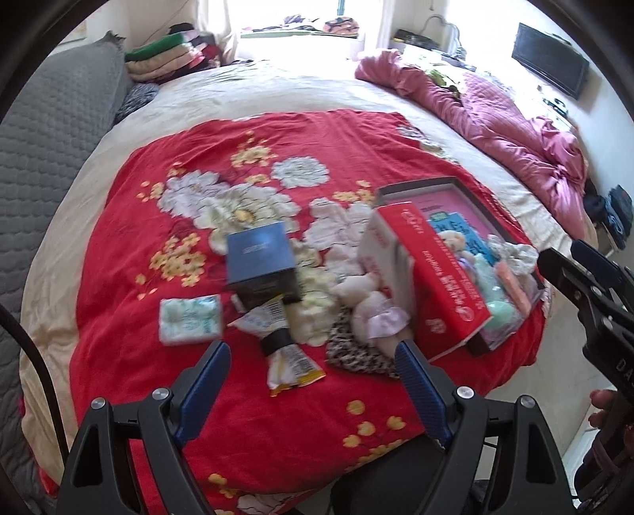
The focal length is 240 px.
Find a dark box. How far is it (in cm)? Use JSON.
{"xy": [260, 260], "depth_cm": 25.8}
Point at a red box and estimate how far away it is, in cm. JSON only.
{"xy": [419, 270], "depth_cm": 23.3}
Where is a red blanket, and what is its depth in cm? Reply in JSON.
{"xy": [258, 444], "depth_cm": 20.4}
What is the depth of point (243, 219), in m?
0.360
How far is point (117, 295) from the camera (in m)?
0.275
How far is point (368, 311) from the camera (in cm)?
25.5
